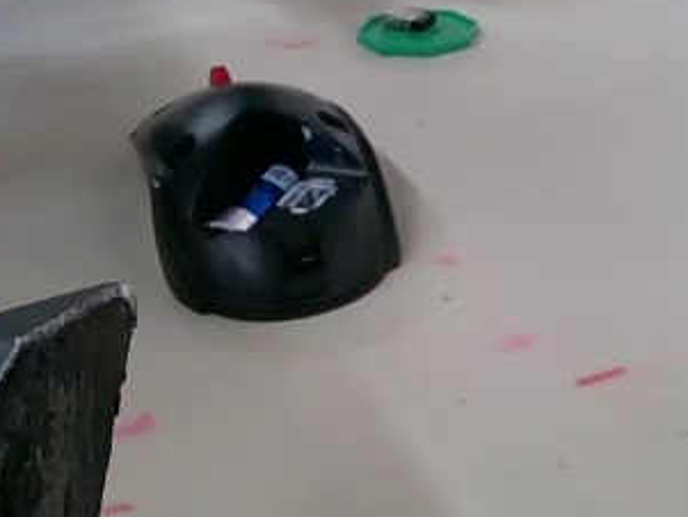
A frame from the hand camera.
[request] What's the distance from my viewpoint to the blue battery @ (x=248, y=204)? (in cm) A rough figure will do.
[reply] 21
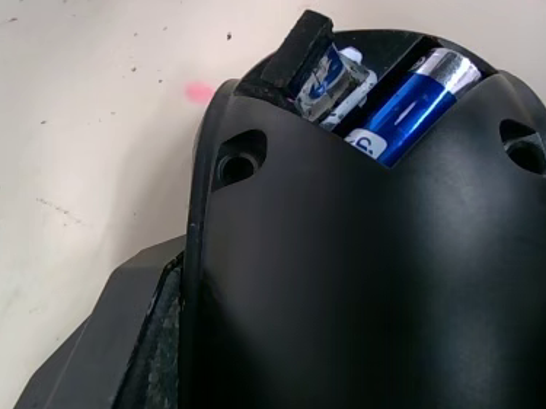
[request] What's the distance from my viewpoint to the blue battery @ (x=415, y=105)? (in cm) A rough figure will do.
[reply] 9
